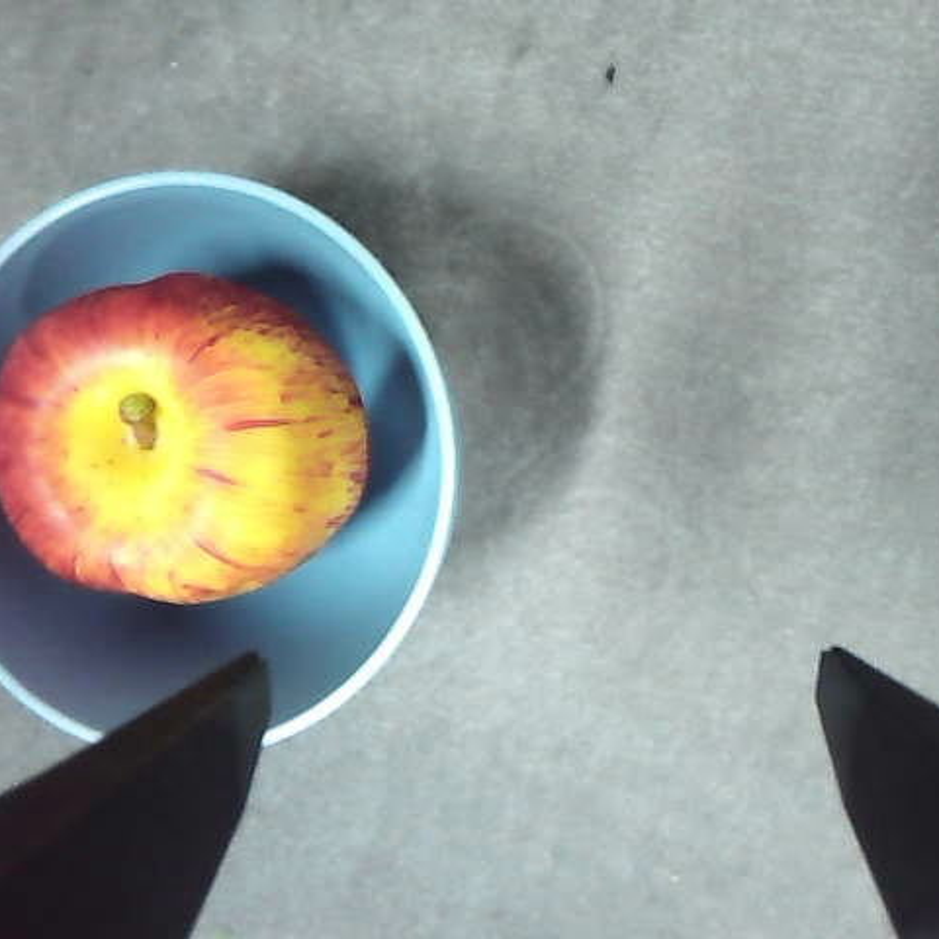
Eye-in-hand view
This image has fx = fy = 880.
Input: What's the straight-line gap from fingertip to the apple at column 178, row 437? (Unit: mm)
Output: Approximately 97 millimeters.
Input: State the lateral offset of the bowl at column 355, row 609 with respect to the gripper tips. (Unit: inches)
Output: Left 1.8 inches.
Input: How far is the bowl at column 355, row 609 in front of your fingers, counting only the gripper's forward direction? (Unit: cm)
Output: Approximately 7.7 centimeters.
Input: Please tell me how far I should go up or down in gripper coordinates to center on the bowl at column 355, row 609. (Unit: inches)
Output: Down 1.3 inches.
